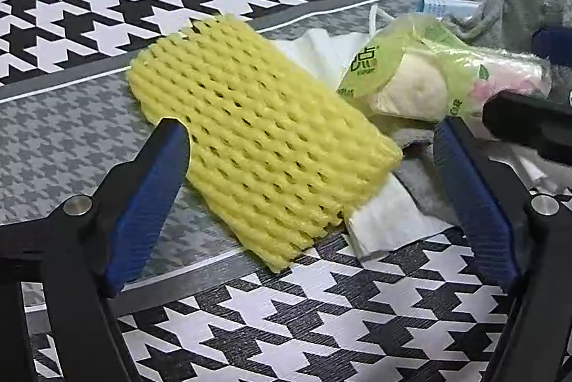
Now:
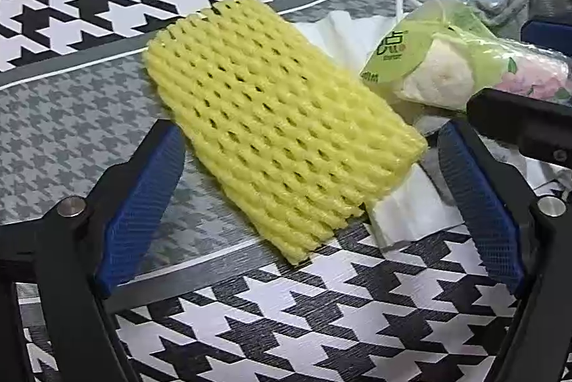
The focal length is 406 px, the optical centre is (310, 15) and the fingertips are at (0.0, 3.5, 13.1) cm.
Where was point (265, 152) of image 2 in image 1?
[245, 165]
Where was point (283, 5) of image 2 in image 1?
[262, 24]
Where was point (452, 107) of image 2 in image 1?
[428, 117]
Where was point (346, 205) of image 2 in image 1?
[324, 215]
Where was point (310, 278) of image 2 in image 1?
[290, 287]
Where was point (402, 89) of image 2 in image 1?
[377, 103]
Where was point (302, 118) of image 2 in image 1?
[280, 131]
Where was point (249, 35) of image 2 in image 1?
[228, 52]
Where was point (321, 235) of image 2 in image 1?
[301, 244]
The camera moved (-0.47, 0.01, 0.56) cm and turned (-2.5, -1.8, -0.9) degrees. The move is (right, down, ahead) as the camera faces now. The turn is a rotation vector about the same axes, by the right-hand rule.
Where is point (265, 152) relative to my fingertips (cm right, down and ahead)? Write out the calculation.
Same point in image 1: (245, 165)
Lens distortion: small
Corrected for the turn = (245, 165) rotated by (2.5, 1.8, 0.9) degrees = (257, 144)
Parallax in x = 257 − 265 = -8 px, too small to triangulate
Depth ≈ 13.9 cm
Right of the camera ≈ -1.6 cm
Down from the camera ≈ 4.9 cm
From the fingertips = (right, down, depth) − fingertips = (-1.6, 4.9, 13.9) − (0.0, 3.5, 13.1) = (-1.6, 1.4, 0.8) cm
Is that point where the fingertips would close? maybe
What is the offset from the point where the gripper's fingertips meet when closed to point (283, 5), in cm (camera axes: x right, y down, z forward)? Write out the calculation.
Same point in image 1: (262, 24)
Lens distortion: small
Corrected for the turn = (262, 24) rotated by (2.5, 1.8, 0.9) degrees = (275, 6)
Parallax in x = 275 − 283 = -8 px, too small to triangulate
Depth ≈ 22.1 cm
Right of the camera = (x − centre x) × depth ÷ focal length = (283 − 310) × 22.1 ÷ 406 = -1.5 cm
Down from the camera = (y − centre y) × depth ÷ focal length = (5 − 15) × 22.1 ÷ 406 = -0.5 cm
From the fingertips = (right, down, depth) − fingertips = (-1.5, -0.5, 22.1) − (0.0, 3.5, 13.1) = (-1.5, -4.0, 9.0) cm
Is that point where the fingertips would close? no
